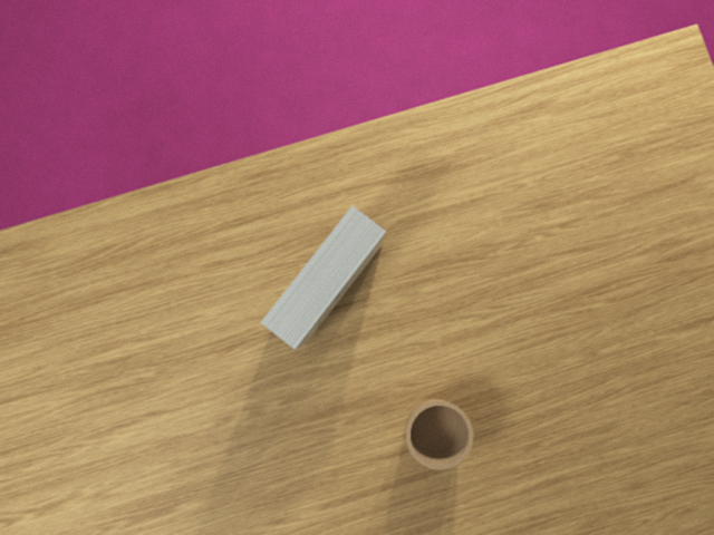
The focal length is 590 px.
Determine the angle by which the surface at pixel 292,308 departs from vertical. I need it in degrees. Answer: 90°
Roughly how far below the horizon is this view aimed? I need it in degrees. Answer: 84°
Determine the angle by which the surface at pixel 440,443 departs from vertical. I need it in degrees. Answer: 89°
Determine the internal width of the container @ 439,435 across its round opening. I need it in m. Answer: 0.061m
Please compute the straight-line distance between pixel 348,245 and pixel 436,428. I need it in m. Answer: 0.235m
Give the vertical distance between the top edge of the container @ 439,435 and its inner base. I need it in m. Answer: 0.045m
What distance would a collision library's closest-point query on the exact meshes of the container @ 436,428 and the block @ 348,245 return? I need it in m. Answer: 0.137m
